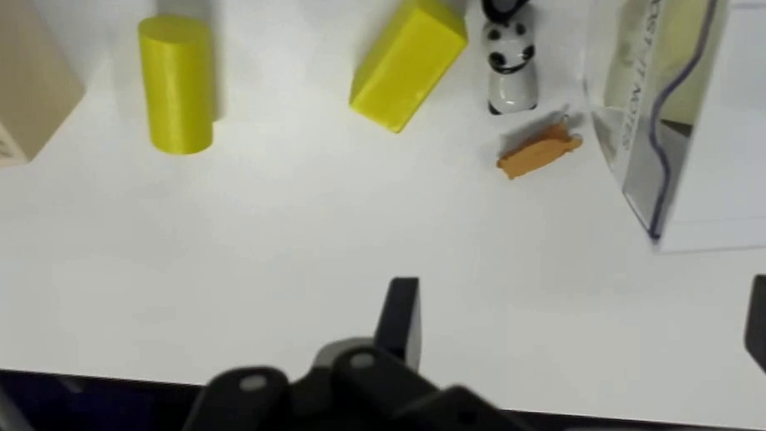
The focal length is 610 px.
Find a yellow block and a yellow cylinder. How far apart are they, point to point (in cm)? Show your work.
Yellow block: pixel (420, 43), depth ≈ 28.2 cm
Yellow cylinder: pixel (175, 35), depth ≈ 27.7 cm
Offset across the image ≈ 11.0 cm
Depth offset = 28.2 - 27.7 = 0.5 cm
Straight-line distance = √(offset across the image² + depth offset²) = √(11.0² + 0.5²) = 11.0 cm
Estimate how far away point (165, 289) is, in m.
0.41
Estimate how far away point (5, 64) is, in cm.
26.0
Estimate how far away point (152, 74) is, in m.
0.28
